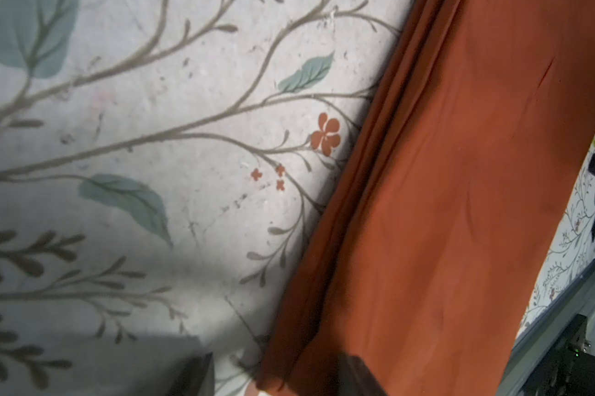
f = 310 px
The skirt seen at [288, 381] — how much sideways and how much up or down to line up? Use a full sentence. Getting the TCP in line with the skirt seen at [288, 381] takes 0.006 m right and 0.016 m down.
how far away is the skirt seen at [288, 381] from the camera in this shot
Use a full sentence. The distance between the camera and the skirt seen at [288, 381] comes out to 0.109 m.
